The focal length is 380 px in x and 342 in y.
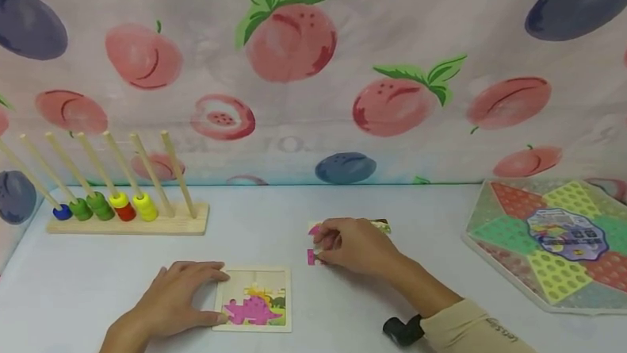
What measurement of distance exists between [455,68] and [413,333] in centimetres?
35.6

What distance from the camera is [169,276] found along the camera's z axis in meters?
0.486

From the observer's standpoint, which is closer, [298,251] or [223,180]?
[298,251]

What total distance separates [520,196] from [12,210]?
847 mm

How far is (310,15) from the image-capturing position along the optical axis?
43.1 cm

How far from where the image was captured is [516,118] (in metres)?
0.598

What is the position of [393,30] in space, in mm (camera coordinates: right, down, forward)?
(87, -182, 454)

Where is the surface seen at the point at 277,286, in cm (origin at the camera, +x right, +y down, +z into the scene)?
(-5.5, 18.2, 55.8)

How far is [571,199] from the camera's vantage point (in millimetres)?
692

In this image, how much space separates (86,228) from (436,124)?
59.3 centimetres

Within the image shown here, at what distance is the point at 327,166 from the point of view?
66.1cm

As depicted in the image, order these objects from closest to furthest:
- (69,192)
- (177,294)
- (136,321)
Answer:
(136,321), (177,294), (69,192)

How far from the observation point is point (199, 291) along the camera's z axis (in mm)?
541

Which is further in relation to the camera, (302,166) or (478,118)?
(302,166)

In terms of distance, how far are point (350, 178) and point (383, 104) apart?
0.191m

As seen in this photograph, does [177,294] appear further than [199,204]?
No

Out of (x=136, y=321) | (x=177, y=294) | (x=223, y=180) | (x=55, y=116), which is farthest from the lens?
(x=223, y=180)

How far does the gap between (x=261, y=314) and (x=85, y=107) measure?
417 millimetres

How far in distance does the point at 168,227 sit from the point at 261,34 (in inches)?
14.71

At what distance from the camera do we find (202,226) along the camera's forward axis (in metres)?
0.618

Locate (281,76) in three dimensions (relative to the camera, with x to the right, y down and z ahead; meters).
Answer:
(-0.043, -0.141, 0.490)

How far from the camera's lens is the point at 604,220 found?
664mm

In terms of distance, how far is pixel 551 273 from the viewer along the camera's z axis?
1.940 ft
